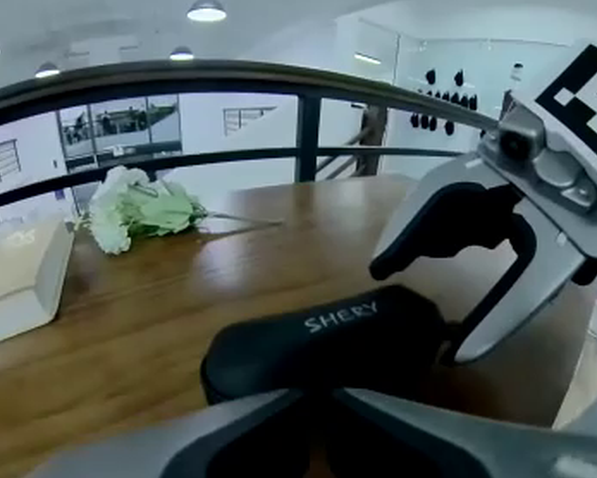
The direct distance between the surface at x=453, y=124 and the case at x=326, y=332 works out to 4328 millimeters.
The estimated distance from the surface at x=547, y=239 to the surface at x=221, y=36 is 5446 millimeters.
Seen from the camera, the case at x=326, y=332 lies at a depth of 133 millimeters.
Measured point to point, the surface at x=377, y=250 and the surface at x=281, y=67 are 639 millimeters apart.
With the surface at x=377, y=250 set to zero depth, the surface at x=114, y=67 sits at 268 millimeters.
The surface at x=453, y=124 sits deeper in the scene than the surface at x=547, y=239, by 3261 millimeters.
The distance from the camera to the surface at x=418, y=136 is 3855 millimeters.
